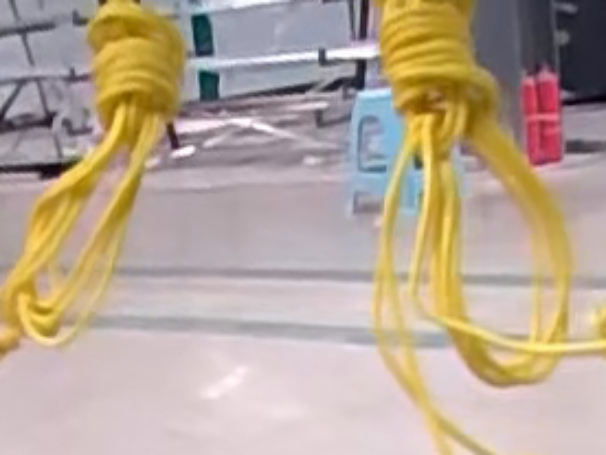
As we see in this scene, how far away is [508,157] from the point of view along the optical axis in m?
0.228

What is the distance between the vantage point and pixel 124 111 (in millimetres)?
255

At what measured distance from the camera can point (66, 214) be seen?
26.9 cm

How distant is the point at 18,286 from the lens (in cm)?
26.8
